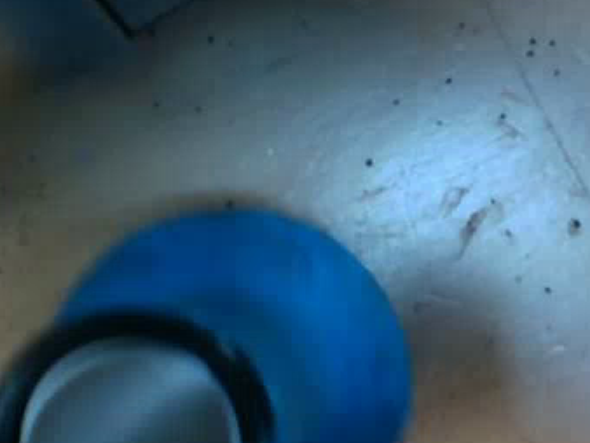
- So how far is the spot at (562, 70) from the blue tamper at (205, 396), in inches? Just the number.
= 4
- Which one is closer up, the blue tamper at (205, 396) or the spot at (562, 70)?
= blue tamper at (205, 396)
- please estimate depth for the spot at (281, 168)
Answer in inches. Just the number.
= 6
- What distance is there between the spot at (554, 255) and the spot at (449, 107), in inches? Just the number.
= 1
